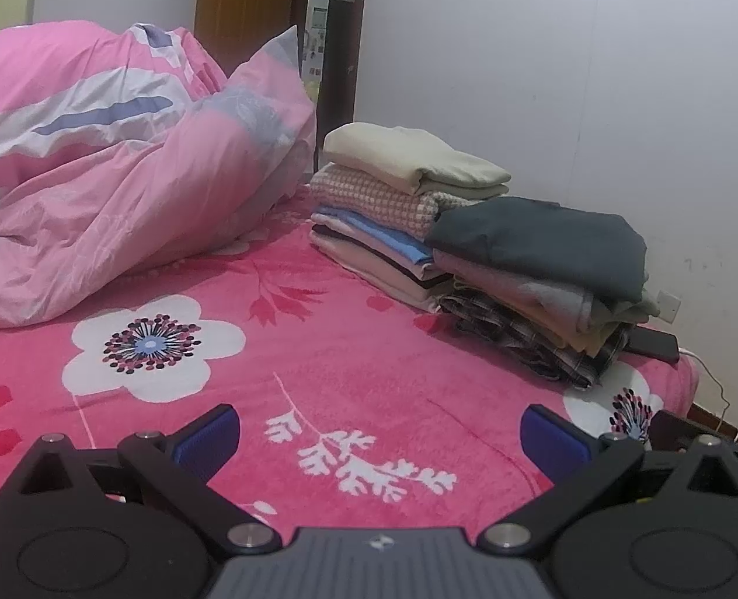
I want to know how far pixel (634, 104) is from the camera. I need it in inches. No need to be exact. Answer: roughly 42 in
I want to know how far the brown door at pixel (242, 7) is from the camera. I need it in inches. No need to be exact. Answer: roughly 80 in
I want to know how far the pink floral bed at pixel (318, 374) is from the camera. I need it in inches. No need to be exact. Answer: roughly 19 in
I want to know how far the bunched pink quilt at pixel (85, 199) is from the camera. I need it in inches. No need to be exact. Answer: roughly 23 in
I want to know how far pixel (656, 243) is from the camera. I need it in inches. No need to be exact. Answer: roughly 45 in
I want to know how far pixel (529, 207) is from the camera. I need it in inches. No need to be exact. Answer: roughly 22 in
